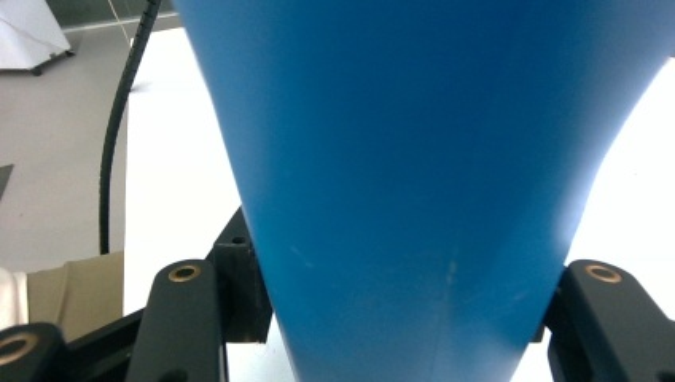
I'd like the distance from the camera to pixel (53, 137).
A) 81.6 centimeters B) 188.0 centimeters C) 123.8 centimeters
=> B)
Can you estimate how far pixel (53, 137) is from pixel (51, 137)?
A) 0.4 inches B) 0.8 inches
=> A)
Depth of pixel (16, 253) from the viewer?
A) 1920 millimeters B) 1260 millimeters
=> B)
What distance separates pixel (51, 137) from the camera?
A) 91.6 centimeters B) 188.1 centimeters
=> B)
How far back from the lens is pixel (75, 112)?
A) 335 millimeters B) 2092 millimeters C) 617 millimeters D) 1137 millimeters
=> B)
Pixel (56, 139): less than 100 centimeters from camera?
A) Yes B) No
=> B)
